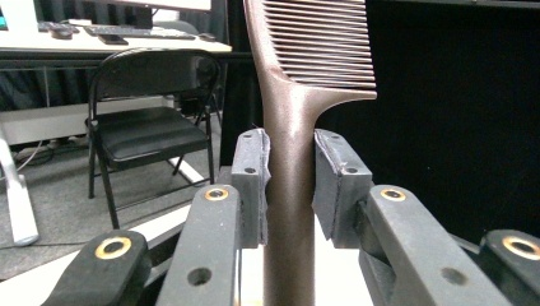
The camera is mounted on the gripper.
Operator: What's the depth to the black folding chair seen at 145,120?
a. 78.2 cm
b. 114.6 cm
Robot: b
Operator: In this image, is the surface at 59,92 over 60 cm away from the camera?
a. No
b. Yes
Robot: b
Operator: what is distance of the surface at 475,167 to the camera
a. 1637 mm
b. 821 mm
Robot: b
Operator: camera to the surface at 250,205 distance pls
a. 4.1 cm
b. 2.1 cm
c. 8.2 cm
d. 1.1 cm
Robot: c
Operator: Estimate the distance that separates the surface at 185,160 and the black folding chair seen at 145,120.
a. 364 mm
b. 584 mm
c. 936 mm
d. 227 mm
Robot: b
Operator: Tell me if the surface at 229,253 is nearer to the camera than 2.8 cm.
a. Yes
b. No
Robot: b
